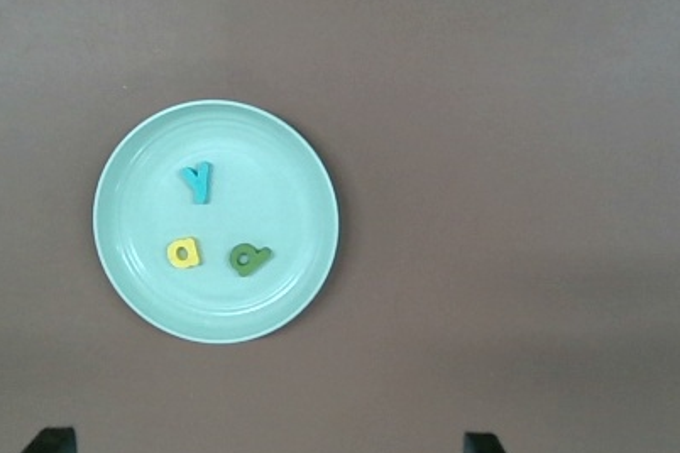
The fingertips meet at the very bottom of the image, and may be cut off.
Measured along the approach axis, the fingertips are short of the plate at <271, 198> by 385 millimetres.
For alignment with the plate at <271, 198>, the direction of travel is left.
